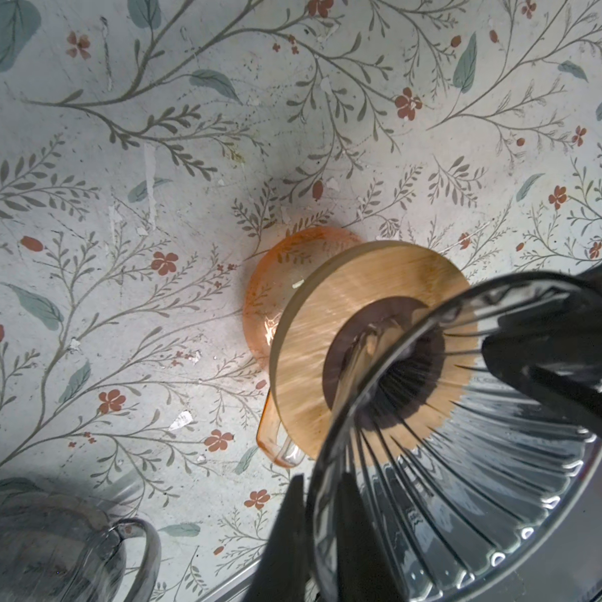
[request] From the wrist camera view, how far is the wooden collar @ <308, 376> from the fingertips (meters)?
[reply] Around 0.05 meters
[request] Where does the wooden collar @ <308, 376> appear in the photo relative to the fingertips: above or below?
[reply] Above
